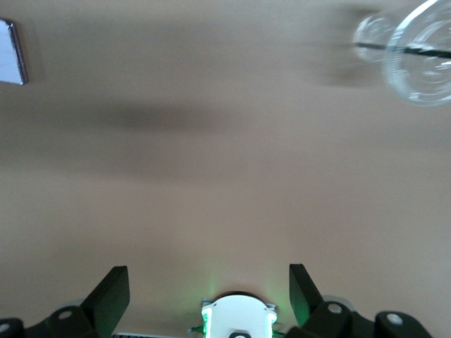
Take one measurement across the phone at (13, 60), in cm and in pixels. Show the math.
Actual span: about 8.5 cm
Endpoints: (13, 23), (13, 83)
Apparent span = 83 - 23 = 60 px
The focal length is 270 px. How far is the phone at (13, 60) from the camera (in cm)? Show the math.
Depth = focal length * actual span / apparent span = 270 * 8.5 / 60 = 38.2 cm
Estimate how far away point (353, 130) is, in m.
0.433
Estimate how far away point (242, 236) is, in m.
0.569
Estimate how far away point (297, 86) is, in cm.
40.2
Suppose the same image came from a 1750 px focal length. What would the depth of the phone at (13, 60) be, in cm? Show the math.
Depth = focal length * actual span / apparent span = 1750 * 8.5 / 60 = 247.9 cm
